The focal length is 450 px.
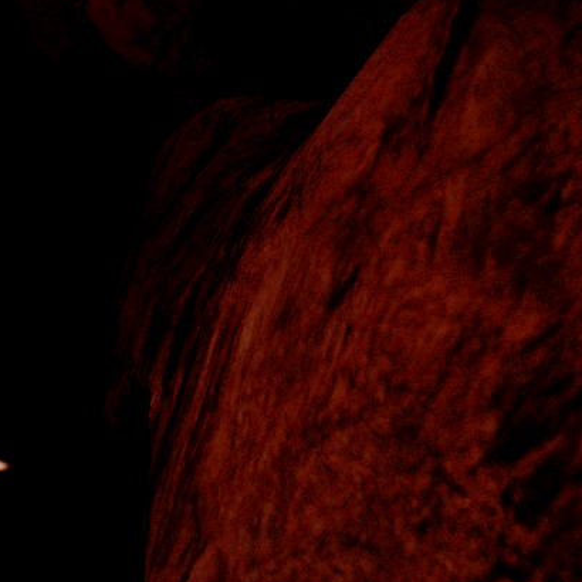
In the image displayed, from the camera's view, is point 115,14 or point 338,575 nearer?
point 338,575

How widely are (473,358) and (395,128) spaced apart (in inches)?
57.6

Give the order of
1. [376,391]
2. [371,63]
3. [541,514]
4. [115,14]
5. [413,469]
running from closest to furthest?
[541,514] → [413,469] → [376,391] → [371,63] → [115,14]

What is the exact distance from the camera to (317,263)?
2.91 meters

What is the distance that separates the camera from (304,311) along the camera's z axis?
2.84 metres

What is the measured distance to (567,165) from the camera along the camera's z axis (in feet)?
7.45

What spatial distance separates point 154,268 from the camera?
5.57m

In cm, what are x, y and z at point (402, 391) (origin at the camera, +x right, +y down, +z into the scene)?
(58, 52, 245)

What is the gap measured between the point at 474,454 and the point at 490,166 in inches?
57.0

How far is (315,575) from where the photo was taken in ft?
8.70

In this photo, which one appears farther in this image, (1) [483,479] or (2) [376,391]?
(2) [376,391]

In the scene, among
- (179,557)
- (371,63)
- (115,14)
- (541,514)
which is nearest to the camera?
(541,514)

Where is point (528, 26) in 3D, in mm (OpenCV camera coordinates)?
(1318, -1483, 2594)

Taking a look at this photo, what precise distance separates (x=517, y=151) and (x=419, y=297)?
89cm

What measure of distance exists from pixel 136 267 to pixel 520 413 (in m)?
5.04

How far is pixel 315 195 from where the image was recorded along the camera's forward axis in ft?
10.3

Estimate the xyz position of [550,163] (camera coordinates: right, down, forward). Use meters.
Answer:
(1.27, -0.63, 2.31)

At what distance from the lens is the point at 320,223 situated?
3002 millimetres

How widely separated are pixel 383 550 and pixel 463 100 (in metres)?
2.49

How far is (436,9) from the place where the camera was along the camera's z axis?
289cm

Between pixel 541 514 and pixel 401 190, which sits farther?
pixel 401 190

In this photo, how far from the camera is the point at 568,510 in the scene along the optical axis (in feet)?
6.57

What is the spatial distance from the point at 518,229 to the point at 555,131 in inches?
20.8
